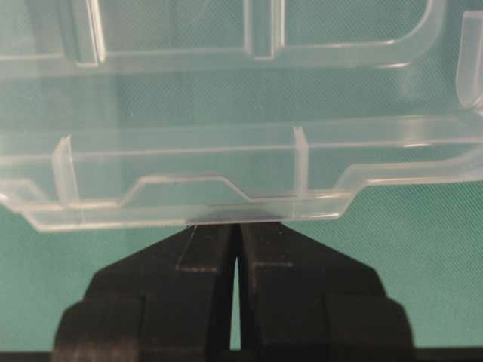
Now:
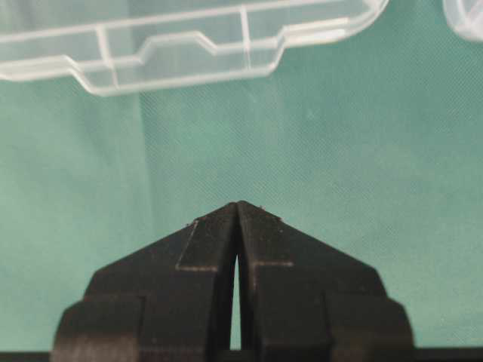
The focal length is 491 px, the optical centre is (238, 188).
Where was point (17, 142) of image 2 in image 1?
out of view
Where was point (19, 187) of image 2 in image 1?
out of view
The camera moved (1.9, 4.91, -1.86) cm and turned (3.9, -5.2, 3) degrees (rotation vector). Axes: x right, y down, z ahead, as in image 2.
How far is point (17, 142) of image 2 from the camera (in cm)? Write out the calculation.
In image 1: out of view, so can't triangulate
Depth by eye: about 24.4 cm
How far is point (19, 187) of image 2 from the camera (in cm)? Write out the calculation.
In image 1: out of view, so can't triangulate
Depth by eye: about 24.9 cm
